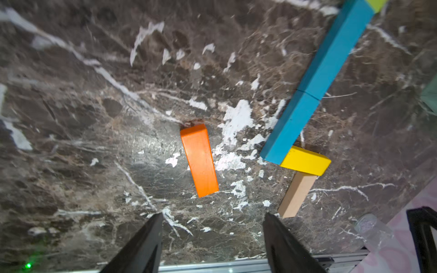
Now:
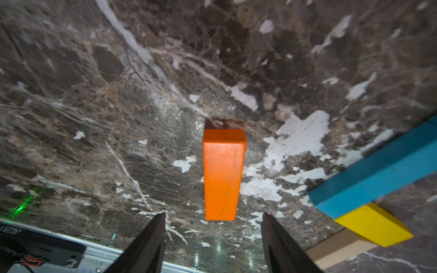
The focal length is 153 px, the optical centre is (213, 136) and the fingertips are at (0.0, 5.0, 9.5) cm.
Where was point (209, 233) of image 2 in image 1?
[207, 216]
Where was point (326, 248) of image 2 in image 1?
[290, 193]
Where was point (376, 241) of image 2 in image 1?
[313, 172]
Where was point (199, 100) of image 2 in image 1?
[172, 113]
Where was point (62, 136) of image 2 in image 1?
[81, 167]
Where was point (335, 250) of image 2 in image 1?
[295, 191]
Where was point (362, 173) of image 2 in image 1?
[279, 128]
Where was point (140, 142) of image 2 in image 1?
[139, 153]
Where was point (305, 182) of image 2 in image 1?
[254, 147]
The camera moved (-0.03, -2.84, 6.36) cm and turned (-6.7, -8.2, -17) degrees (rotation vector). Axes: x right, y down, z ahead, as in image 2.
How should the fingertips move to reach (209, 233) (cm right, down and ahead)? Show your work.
Match in image 1: (207, 216)
Lens distortion: small
Corrected for the turn = (207, 216) rotated by (6.7, 8.2, 17) degrees = (209, 193)
Parallax in y = 193 − 233 = -40 px
Pixels from centre = 193 − 136 = 57 px
Depth = (focal length × move down − pixels from centre × move ahead) / parallax = (153 × (-2.84) − 57 × 6.36) / (-40) = (-434.52 − 362.52) / (-40) = -797.04 / (-40) = 19.9 cm
Right of the camera ≈ -0.5 cm
Down from the camera ≈ 11.9 cm
From the fingertips = (right, down, depth) − fingertips = (-0.5, 11.9, 19.9) − (0.0, 5.0, 9.5) = (-0.5, 6.9, 10.4) cm
Is that point where the fingertips would close? no
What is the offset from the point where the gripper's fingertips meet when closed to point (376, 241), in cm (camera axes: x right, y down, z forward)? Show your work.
Match in image 1: (313, 172)
Lens distortion: small, but non-square pixels can throw off triangulation
Estimated depth ≈ 16.2 cm
Right of the camera ≈ 17.3 cm
Down from the camera ≈ 10.4 cm
From the fingertips = (right, down, depth) − fingertips = (17.3, 10.4, 16.2) − (0.0, 5.0, 9.5) = (17.3, 5.4, 6.7) cm
Is that point where the fingertips would close? no
